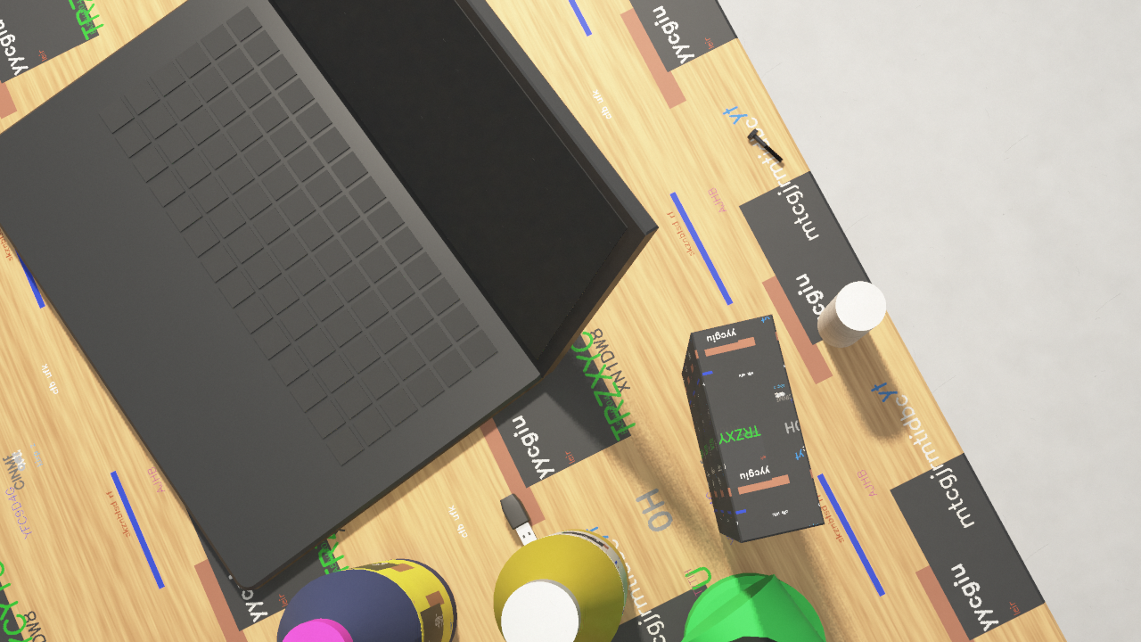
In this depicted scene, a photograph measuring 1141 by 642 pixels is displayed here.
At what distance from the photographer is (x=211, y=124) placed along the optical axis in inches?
29.56

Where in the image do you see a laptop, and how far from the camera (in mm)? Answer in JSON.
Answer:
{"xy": [314, 247], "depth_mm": 736}

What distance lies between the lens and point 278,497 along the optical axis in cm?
71.7

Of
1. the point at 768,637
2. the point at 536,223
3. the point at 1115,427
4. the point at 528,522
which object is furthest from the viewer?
the point at 1115,427

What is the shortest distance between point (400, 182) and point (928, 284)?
1.063m

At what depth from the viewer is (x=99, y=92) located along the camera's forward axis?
759 millimetres

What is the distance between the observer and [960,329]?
1626 mm

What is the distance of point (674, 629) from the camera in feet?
2.310

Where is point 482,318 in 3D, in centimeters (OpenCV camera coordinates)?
(-5.1, -0.1, 72.4)

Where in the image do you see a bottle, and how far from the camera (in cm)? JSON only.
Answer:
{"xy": [562, 589], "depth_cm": 48.4}

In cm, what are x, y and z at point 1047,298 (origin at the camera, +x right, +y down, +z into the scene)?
(62.0, -3.0, 162.4)

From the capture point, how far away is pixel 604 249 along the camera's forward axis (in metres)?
0.577

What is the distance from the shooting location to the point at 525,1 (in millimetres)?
763

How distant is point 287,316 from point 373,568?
0.179 metres

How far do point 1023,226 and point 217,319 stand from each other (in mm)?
1215

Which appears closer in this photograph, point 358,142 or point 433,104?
point 433,104

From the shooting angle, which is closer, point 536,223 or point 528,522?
point 536,223

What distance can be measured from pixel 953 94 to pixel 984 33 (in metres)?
0.095

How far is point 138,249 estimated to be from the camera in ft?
2.440
